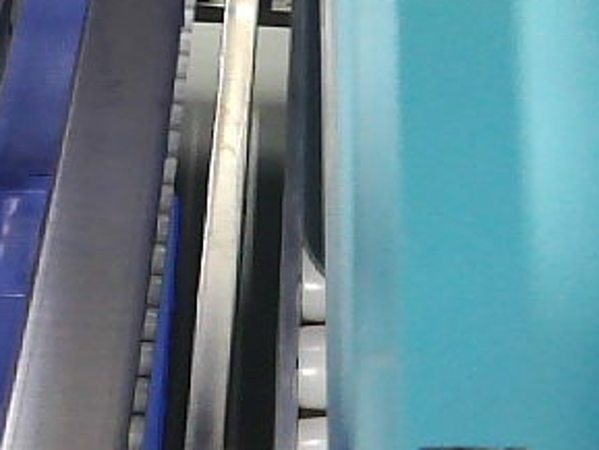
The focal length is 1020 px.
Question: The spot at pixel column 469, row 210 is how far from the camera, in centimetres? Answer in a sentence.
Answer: From the lens, the spot at pixel column 469, row 210 is about 22 cm away.

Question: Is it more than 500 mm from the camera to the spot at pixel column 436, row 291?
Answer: no

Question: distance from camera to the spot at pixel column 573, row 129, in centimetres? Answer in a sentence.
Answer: The spot at pixel column 573, row 129 sits 21 cm from the camera.

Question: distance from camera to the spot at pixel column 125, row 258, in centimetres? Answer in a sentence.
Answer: The depth of the spot at pixel column 125, row 258 is 35 cm.

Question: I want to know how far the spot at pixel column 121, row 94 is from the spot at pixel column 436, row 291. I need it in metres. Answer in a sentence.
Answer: distance from the spot at pixel column 121, row 94 to the spot at pixel column 436, row 291 is roughly 0.20 m

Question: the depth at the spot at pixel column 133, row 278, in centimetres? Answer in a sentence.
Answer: From the lens, the spot at pixel column 133, row 278 is about 35 cm away.

